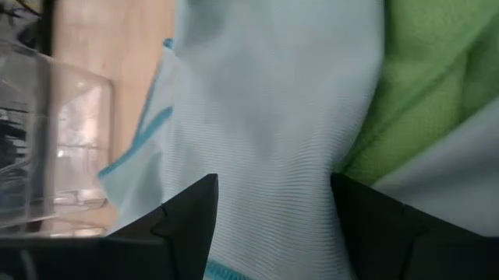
Measured left/right from the fingertips, the green towel seen at 439,82 sits 2.2 in to the right.
The green towel seen at 439,82 appears at a camera distance of 3.5 in.
